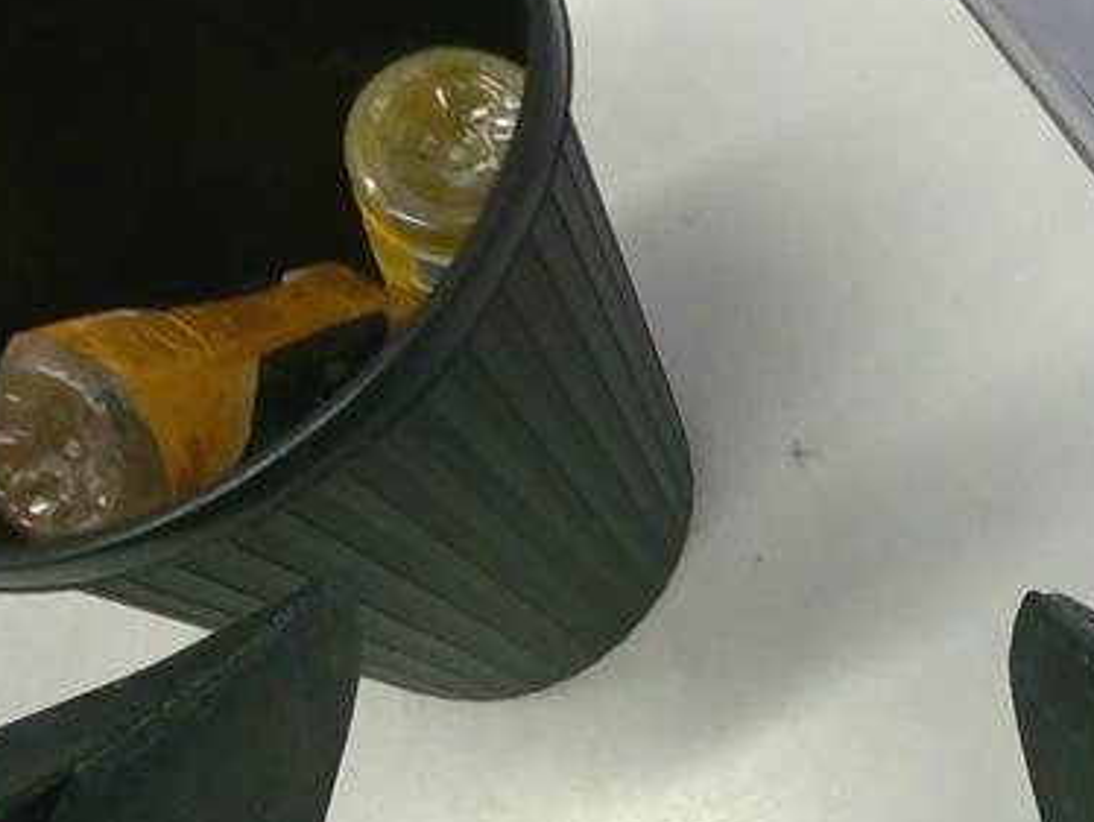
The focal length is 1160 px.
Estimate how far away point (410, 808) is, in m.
0.483
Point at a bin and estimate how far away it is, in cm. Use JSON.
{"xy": [83, 109], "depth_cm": 38.5}
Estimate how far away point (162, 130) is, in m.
0.408
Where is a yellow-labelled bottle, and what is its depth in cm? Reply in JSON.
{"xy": [434, 118], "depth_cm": 35.0}
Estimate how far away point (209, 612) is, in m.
0.308
